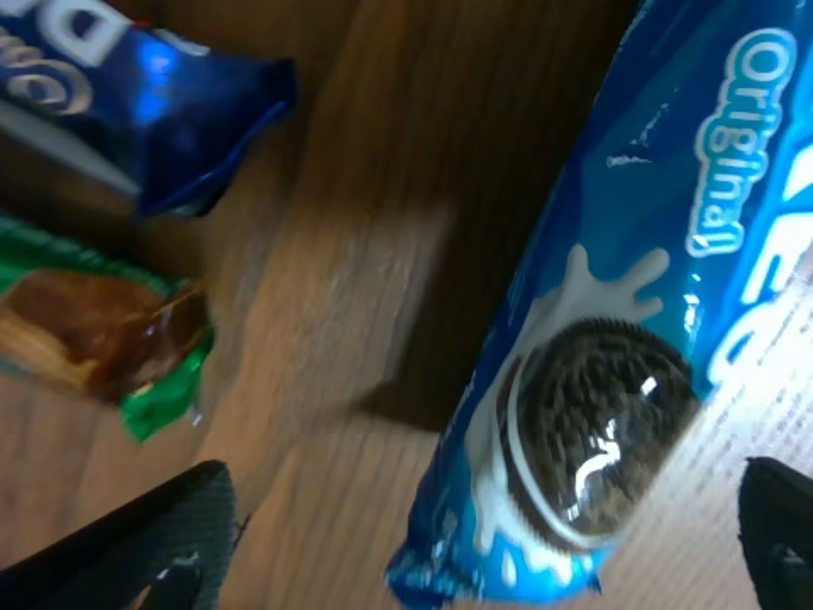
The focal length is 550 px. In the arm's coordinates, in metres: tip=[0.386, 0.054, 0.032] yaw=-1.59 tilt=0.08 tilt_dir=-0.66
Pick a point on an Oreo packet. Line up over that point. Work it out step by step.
Oreo packet: pixel (752, 83)
Where the gripper would land: (476, 477)
Offset right in the image ≈ 0.041 m
Offset up in the image ≈ 0.068 m
Image right, in the arm's axes = (cos(yaw), sin(yaw)) = (cos(-1.59), sin(-1.59)) = (-0.019, -1.000)
Image up, in the arm's axes = (-sin(yaw), cos(yaw)) = (1.000, -0.019)
Move = offset right * image right + offset up * image up = 0.041 * (-0.019, -1.000) + 0.068 * (1.000, -0.019) = (0.067, -0.042) m
Goal = tip + move = (0.386, 0.054) + (0.067, -0.042) = (0.453, 0.012) m
Length of the move = sqrt(0.067^2 + (-0.042)^2) = 0.079 m
Lined up before moving (within 0.02 m)? 0.079 >= 0.02, so no
